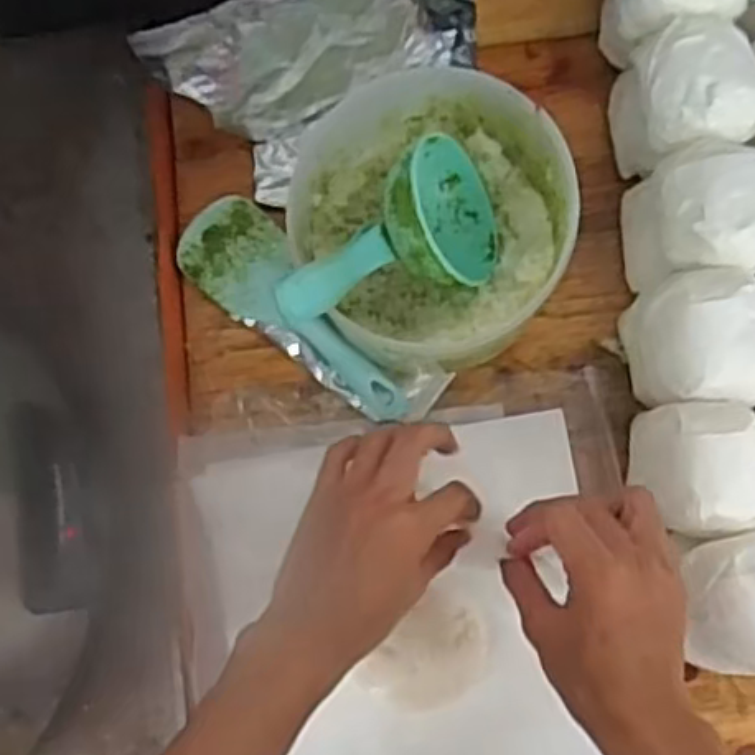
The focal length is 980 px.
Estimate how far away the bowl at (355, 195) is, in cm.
62.3
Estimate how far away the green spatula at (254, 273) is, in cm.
67.3
